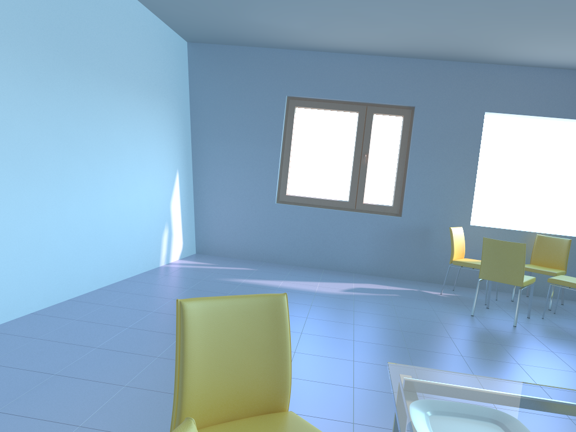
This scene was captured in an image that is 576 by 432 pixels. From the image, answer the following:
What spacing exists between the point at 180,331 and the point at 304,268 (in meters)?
4.58

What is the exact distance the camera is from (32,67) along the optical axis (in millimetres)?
3035

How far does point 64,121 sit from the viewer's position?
3.36 m

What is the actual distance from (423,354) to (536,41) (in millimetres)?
3163

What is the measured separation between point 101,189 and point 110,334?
1.33 meters

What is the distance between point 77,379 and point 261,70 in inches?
170

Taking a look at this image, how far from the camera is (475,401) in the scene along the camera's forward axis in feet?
3.64

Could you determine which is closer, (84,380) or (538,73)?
(84,380)

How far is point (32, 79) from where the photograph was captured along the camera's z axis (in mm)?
3038

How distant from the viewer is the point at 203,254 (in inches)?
238

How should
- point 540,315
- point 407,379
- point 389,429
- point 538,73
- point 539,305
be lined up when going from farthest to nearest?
1. point 538,73
2. point 539,305
3. point 540,315
4. point 389,429
5. point 407,379

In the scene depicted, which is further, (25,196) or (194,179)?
(194,179)

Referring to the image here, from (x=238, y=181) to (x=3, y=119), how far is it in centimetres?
331

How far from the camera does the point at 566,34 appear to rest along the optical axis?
4.27 metres

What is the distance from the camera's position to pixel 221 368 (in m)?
1.33

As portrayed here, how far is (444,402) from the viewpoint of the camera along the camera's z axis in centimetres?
104

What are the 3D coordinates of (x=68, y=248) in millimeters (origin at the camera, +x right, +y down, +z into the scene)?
(-1551, 233, 3532)

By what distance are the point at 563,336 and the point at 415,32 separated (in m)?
2.94

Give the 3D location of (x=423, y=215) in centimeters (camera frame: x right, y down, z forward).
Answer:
(154, 0, 569)

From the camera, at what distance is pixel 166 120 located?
5196mm

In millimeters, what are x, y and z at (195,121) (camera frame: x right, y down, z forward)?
(-1106, -1133, 5961)

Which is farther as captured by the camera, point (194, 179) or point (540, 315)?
point (194, 179)

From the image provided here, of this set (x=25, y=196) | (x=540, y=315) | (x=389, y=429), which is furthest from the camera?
(x=540, y=315)
